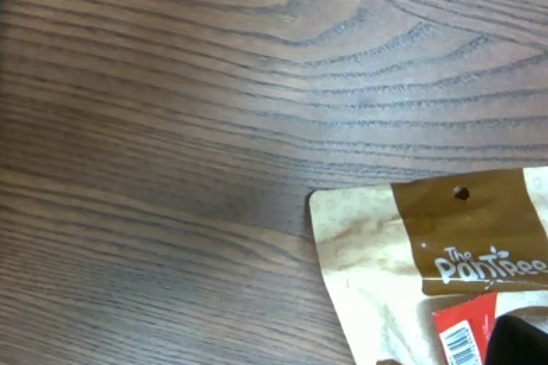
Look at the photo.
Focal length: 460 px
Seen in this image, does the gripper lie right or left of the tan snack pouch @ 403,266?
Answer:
left
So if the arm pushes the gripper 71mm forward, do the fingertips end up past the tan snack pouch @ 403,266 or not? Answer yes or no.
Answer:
No
